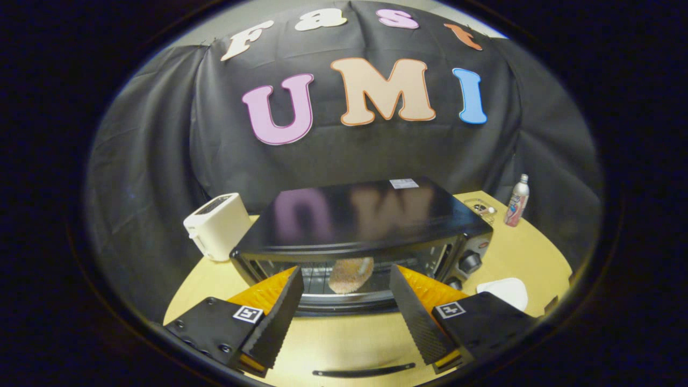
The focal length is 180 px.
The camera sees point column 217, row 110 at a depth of 50 centimetres.
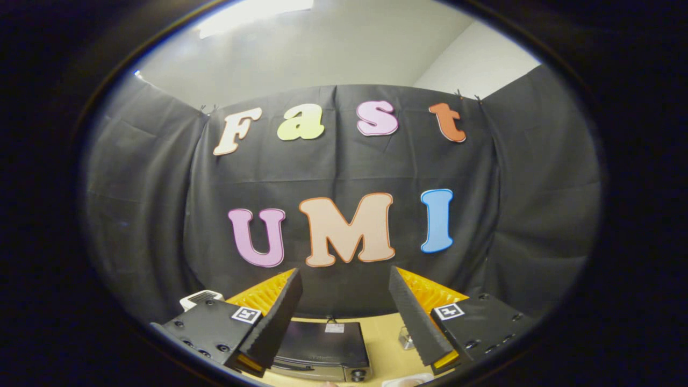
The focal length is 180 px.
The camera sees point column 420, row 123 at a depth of 71 centimetres.
